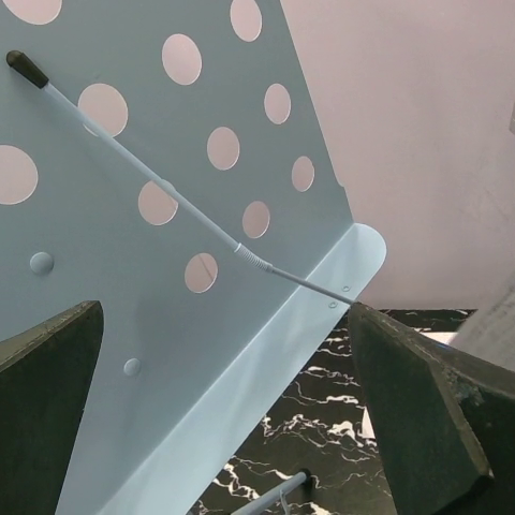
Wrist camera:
How much space is there between your fingertips and the pale-blue perforated stand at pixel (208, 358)? [mm] Just the number.
64
